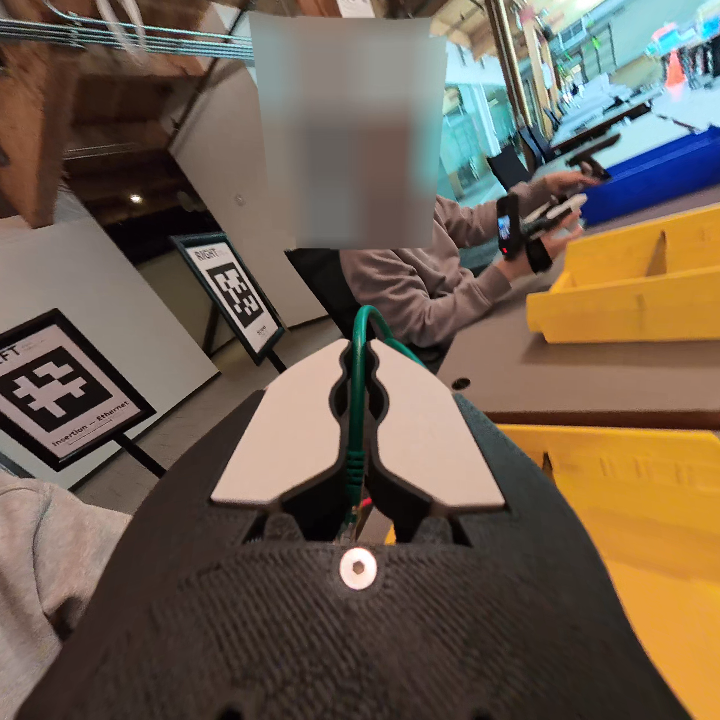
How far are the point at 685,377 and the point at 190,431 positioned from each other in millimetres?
3893

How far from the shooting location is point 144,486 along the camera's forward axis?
2.73 metres

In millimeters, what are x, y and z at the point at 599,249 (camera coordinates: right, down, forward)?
(444, -205, 561)

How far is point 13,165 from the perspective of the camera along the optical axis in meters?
2.92

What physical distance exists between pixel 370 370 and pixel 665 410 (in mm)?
407

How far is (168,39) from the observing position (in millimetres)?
2309

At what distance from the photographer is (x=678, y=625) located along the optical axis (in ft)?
0.71

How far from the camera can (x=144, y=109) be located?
3.73 m

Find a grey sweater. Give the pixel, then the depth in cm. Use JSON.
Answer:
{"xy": [413, 288], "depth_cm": 80.1}

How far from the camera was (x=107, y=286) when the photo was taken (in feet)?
13.18

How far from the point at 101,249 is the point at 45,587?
5144 millimetres

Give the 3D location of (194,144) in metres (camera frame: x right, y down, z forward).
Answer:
(-2.220, -2.888, 4.050)

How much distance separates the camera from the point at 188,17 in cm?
297.4

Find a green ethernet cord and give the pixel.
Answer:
(356,393)

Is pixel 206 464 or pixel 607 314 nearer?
pixel 206 464

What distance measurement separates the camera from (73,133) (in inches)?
130.59

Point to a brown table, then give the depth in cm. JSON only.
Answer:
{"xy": [553, 374], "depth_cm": 47.0}

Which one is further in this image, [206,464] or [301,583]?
[206,464]

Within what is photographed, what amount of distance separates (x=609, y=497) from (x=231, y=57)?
4143 mm
